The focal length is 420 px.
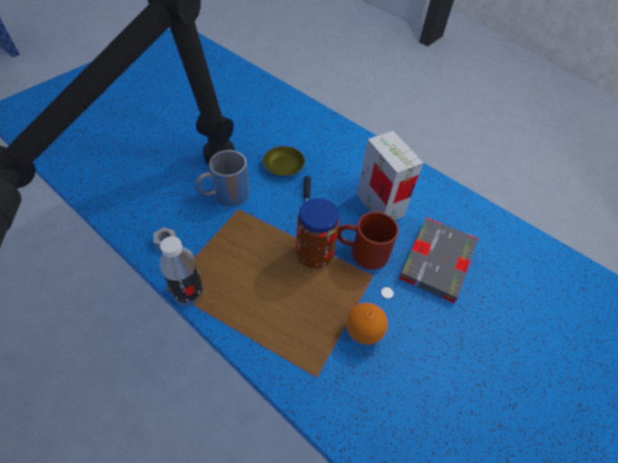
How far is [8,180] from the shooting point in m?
0.662

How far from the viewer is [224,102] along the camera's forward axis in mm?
1099

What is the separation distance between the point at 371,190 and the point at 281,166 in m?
0.227

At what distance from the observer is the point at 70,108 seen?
0.667 meters

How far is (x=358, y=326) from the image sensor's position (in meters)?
0.676

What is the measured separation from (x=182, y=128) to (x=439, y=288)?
2.322 ft

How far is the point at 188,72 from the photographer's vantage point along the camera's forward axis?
29.44 inches

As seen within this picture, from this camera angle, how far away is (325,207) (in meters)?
0.729

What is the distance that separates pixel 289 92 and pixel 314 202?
1.721 feet

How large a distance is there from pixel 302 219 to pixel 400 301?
24.2 cm

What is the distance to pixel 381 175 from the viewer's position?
31.54 inches

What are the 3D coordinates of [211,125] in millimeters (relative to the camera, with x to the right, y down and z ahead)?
(-202, -219, 864)

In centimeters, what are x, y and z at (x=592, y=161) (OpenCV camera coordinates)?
(154.2, -38.2, 227.6)

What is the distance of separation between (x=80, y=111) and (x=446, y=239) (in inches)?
27.38

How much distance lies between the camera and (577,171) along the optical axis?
7.291ft

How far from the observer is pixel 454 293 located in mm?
759

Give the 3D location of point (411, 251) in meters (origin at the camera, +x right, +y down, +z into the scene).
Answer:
(0.199, 0.039, 0.811)
